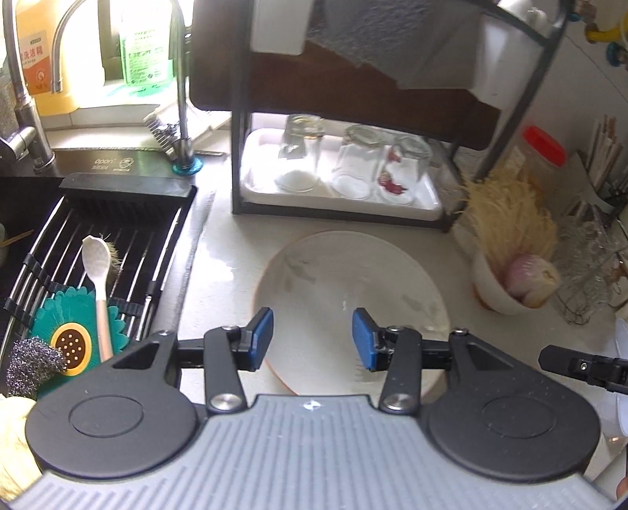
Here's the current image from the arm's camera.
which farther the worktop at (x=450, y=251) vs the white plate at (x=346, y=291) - the worktop
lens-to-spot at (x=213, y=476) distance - 36 mm
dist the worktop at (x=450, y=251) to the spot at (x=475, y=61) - 250 mm
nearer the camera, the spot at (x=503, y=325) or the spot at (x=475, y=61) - the spot at (x=475, y=61)
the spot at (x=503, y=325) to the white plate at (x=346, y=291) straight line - 221 mm
